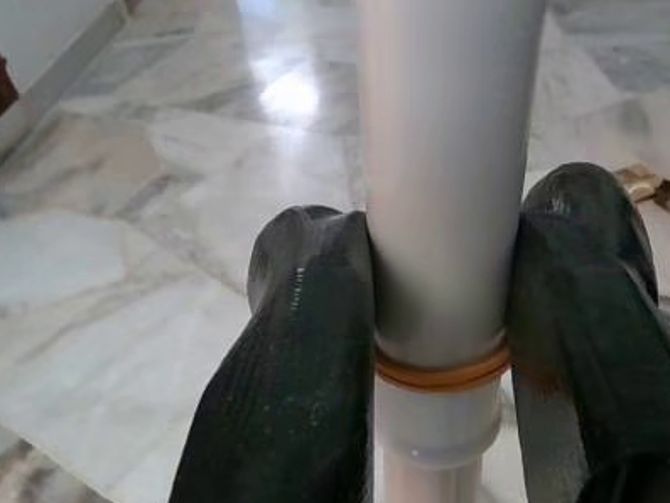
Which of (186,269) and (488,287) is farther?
(186,269)

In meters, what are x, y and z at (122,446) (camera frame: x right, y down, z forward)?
(-0.294, 0.270, 1.007)

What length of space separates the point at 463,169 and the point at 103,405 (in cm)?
107.1

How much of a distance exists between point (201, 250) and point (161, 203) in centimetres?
19.6

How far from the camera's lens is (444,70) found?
0.070m

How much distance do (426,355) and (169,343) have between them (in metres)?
1.078

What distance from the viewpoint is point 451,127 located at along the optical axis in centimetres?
7.5

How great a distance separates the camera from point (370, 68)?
0.076 metres

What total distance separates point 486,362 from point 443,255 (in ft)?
0.069

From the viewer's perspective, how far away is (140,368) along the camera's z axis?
1.102m

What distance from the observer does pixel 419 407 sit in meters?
0.100

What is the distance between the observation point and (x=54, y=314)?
1.226 meters

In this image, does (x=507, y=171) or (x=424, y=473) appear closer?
(x=507, y=171)

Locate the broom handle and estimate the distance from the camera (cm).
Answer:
(434, 134), 7.5 cm

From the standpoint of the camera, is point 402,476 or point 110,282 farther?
point 110,282

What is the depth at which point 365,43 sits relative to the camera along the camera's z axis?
0.075 meters

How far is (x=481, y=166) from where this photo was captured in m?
0.079

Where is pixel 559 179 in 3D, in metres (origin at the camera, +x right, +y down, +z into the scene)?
(0.039, -0.012, 0.116)
